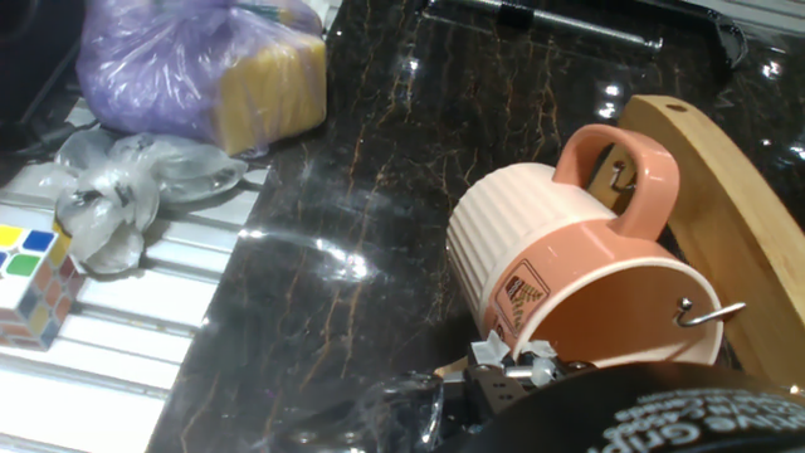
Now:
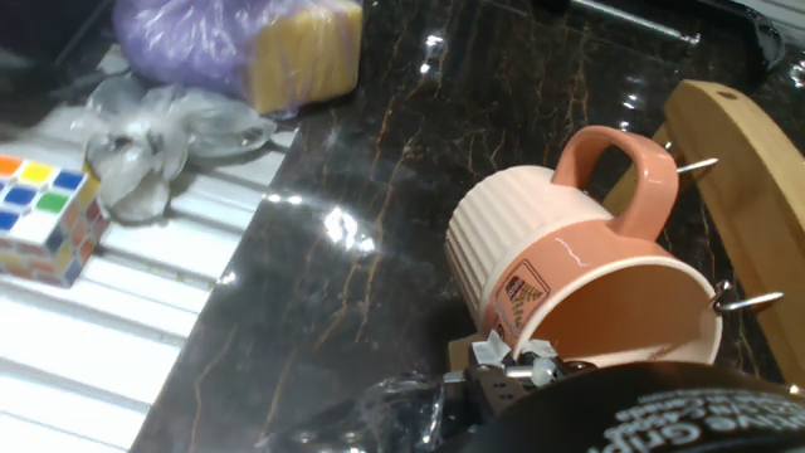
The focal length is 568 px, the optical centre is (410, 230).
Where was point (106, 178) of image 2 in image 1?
[77, 234]
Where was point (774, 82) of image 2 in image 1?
[739, 79]
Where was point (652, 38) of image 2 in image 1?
[616, 46]
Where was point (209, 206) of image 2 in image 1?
[185, 252]
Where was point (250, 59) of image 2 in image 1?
[216, 102]
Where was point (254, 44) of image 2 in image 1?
[218, 87]
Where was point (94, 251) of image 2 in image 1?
[71, 309]
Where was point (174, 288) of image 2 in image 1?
[155, 339]
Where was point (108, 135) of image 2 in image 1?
[76, 192]
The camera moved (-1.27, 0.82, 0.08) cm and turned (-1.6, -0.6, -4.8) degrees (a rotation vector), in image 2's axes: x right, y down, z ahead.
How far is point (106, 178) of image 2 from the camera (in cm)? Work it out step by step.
Same point in image 1: (77, 234)
Lens distortion: small
Corrected for the turn = (77, 234) rotated by (1.6, 0.6, 4.8) degrees = (86, 191)
Parallax in x = 86 - 106 = -20 px
Pixels from centre = 86 - 410 = -324 px
Depth = (focal length * move right - pixels from centre * move ahead) / parallax = (568 * (-1.27) - (-324) * 0.08) / (-20) = (-721.36 - (-25.92)) / (-20) = -695.44 / (-20) = 34.8 cm
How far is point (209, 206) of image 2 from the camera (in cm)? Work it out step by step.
Same point in image 1: (185, 252)
Lens distortion: small
Corrected for the turn = (185, 252) rotated by (1.6, 0.6, 4.8) degrees = (192, 218)
Parallax in x = 192 - 209 = -17 px
Pixels from centre = 192 - 410 = -218 px
Depth = (focal length * move right - pixels from centre * move ahead) / parallax = (568 * (-1.27) - (-218) * 0.08) / (-17) = (-721.36 - (-17.44)) / (-17) = -703.92 / (-17) = 41.4 cm
